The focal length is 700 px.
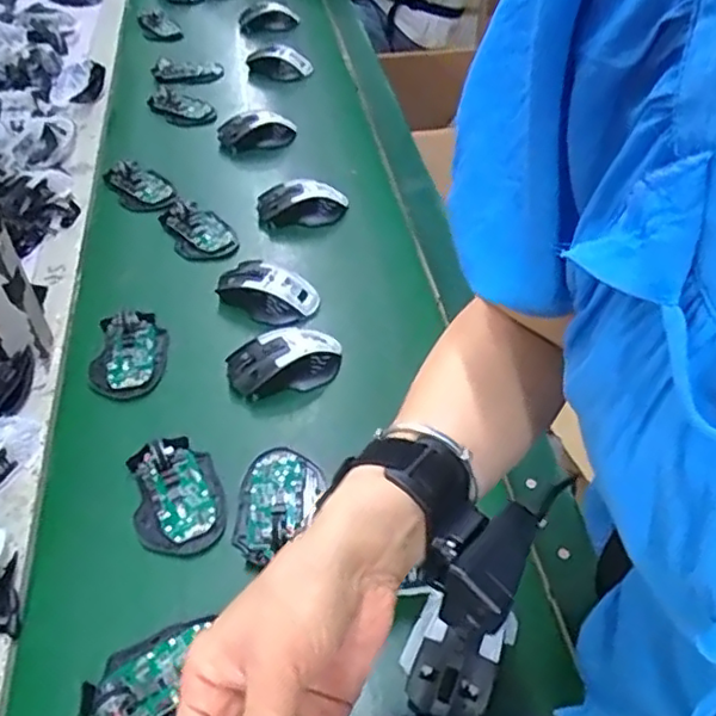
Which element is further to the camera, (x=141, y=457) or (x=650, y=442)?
(x=141, y=457)

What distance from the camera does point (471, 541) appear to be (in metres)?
0.336

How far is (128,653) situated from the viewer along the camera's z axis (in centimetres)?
50.5

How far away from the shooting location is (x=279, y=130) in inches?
40.46

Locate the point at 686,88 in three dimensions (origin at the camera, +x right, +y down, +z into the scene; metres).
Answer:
(0.095, -0.078, 0.203)

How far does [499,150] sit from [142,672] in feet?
1.396

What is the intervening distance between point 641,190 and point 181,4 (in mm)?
1421

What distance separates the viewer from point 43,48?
121.2cm

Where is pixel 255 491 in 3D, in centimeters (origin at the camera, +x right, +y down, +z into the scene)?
(-8.7, 11.4, 60.1)

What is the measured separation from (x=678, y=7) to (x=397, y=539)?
233mm

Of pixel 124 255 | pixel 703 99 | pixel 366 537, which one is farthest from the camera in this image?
pixel 124 255

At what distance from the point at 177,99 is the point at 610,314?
1002 millimetres

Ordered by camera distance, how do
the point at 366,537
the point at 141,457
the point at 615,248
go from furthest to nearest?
1. the point at 141,457
2. the point at 366,537
3. the point at 615,248

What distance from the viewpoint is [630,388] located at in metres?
0.247

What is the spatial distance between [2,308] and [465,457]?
49.8cm

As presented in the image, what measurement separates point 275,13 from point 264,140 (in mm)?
469

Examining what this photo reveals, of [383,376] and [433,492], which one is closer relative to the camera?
[433,492]

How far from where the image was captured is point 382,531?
12.49 inches

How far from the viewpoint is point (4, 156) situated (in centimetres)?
89.0

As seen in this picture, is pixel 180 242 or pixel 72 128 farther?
pixel 72 128

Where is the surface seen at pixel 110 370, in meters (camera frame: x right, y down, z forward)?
(-0.246, 0.012, 0.696)

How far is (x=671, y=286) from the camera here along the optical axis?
0.686ft

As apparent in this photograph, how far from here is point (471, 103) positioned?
304 millimetres
